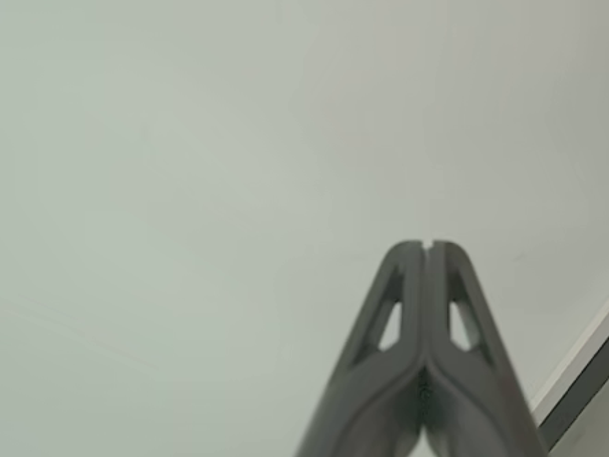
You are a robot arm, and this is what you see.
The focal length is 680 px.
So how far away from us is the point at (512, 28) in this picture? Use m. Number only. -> 0.601
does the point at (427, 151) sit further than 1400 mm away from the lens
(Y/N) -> N
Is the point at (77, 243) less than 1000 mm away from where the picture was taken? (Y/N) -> Y
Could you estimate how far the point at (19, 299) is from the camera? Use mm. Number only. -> 812
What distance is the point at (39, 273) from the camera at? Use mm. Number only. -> 792
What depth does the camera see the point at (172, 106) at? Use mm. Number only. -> 675
